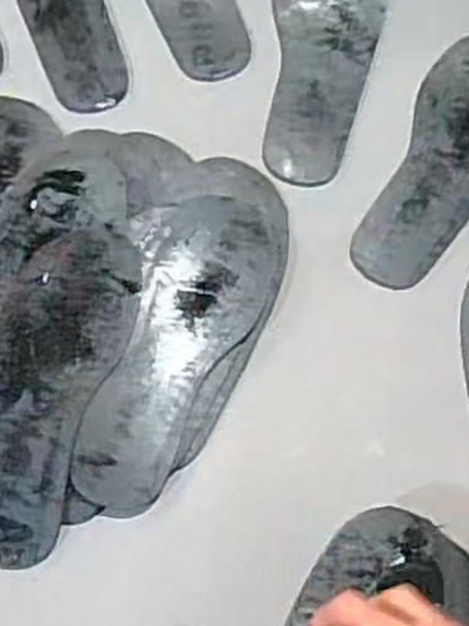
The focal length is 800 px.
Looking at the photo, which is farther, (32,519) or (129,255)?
(129,255)

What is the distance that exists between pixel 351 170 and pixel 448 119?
8.9cm

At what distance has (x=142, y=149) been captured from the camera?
64.4 centimetres

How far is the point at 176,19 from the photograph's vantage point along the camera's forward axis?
70.5 cm

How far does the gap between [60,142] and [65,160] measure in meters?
0.017

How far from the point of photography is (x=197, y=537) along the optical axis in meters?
0.525

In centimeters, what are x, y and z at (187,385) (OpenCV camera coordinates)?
(-3.4, 5.2, 56.5)

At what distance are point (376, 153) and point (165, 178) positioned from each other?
0.172 metres

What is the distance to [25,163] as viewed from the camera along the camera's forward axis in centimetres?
62.2

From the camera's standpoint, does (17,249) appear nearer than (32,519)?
No

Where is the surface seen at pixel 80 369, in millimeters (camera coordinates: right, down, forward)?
(-108, 40, 553)

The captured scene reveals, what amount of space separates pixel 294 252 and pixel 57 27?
26.7cm

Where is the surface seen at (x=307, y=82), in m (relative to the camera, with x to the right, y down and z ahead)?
(0.054, -0.177, 0.695)

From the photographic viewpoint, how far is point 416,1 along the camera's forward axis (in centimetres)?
72.1

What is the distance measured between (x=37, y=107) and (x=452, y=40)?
0.336m

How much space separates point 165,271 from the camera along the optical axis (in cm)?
59.6

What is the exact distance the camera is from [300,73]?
0.698 metres

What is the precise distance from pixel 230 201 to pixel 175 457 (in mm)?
205

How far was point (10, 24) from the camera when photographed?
682 millimetres

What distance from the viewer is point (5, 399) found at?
54.1cm
